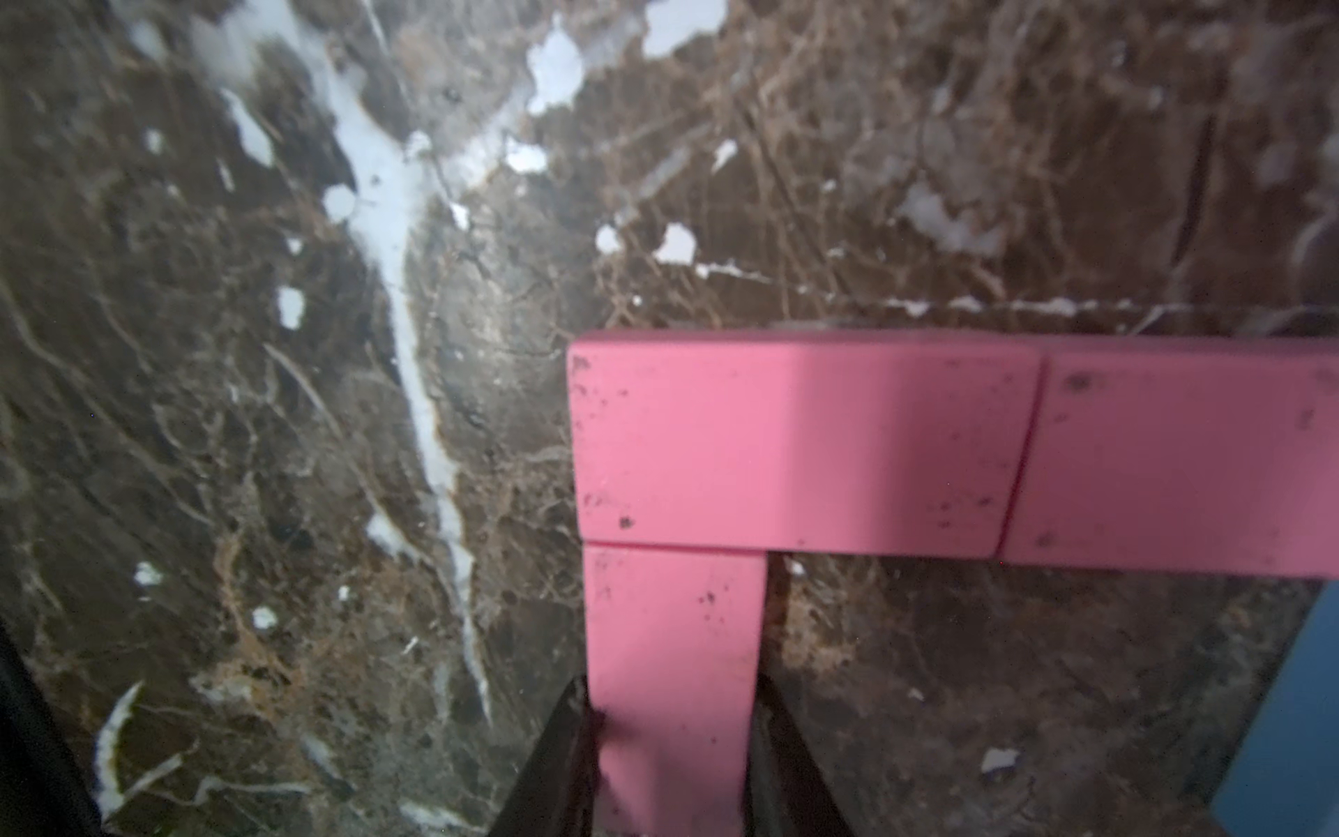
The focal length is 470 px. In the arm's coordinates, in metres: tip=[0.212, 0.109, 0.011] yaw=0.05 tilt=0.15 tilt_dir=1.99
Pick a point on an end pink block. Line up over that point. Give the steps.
End pink block: pixel (1183, 457)
Where the gripper would land: (665, 698)
Offset right in the image ≈ 0.067 m
Offset up in the image ≈ 0.056 m
Image right, in the arm's axes = (cos(yaw), sin(yaw)) = (cos(0.05), sin(0.05)) = (0.999, 0.050)
Image up, in the arm's axes = (-sin(yaw), cos(yaw)) = (-0.050, 0.999)
Move = offset right × image right + offset up × image up = 0.067 × (0.999, 0.050) + 0.056 × (-0.050, 0.999) = (0.064, 0.059) m
Target = tip + move = (0.212, 0.109) + (0.064, 0.059) = (0.276, 0.168) m
Distance to move = √(0.064² + 0.059²) = 0.087 m
Already lined up (within 0.02 m)? 0.087 ≥ 0.02, so no
